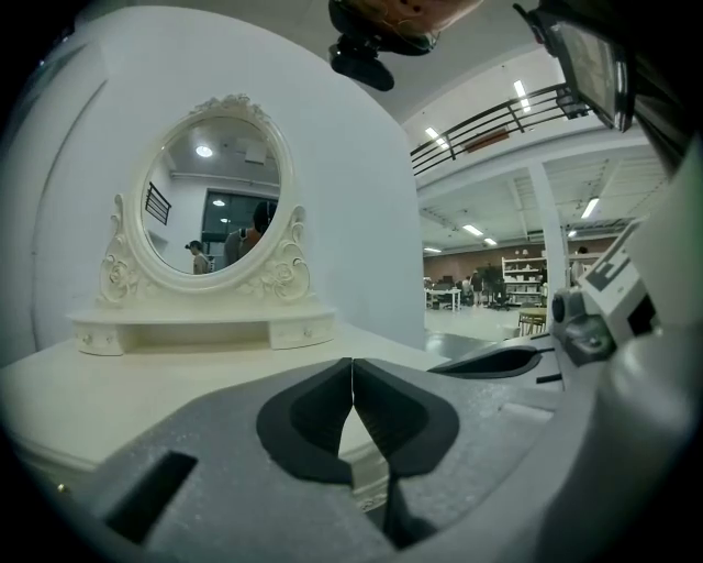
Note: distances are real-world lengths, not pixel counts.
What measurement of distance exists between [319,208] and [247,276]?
13.30 inches

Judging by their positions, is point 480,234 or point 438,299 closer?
point 480,234

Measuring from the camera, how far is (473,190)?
2215mm

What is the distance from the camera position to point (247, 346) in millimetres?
358

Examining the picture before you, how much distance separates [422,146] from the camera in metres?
2.77

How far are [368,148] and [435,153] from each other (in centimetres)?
303.8

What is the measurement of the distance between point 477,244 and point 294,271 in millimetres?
6156

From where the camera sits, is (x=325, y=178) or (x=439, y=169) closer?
(x=325, y=178)

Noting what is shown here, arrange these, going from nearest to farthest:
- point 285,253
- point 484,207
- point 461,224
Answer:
point 285,253
point 484,207
point 461,224

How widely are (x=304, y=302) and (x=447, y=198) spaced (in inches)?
130.02

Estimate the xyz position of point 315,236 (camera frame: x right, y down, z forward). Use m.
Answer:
(-0.122, -0.146, 0.558)

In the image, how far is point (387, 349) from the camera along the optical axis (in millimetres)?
386

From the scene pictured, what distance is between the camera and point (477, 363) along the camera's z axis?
11.1 cm

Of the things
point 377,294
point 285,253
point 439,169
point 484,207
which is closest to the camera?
point 285,253

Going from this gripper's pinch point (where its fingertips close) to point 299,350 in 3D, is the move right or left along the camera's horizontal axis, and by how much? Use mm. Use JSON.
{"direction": "left", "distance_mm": 133}

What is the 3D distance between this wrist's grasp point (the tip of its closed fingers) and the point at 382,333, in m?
0.65

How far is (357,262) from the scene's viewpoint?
2.150ft

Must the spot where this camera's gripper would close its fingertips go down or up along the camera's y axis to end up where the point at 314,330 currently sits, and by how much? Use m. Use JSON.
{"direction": "down", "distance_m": 0.078}

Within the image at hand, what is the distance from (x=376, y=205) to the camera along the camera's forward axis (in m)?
0.73

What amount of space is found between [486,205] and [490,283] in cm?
266.0

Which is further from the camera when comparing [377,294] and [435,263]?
[435,263]

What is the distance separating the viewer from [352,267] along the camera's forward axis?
0.64m

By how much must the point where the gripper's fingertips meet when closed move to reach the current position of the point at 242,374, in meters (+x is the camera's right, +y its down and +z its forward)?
(-0.207, 0.122, 0.138)

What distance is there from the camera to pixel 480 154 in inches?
67.68

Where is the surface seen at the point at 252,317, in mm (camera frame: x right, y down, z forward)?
(-226, 88, 342)

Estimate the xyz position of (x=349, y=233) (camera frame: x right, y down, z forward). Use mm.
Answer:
(-4, -179, 641)

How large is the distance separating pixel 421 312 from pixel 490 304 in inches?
197.00
